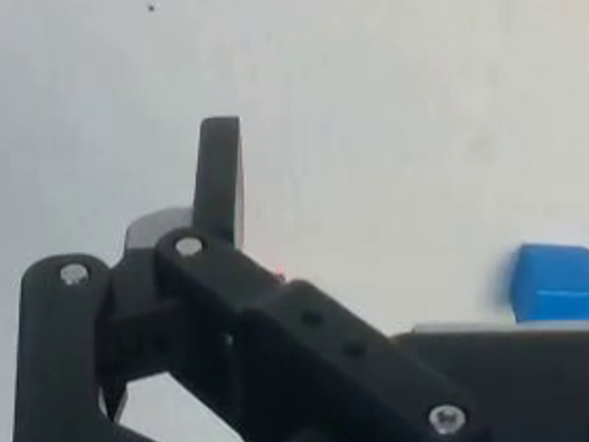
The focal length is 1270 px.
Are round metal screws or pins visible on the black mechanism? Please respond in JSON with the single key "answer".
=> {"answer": "yes"}
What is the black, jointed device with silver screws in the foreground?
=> A robotic gripper
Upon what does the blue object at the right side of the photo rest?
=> A pale, flat surface
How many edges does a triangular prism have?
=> Nine edges
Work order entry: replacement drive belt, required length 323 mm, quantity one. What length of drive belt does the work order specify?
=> 323 mm
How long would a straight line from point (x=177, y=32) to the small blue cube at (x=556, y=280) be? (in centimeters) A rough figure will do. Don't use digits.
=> Eighteen centimetres
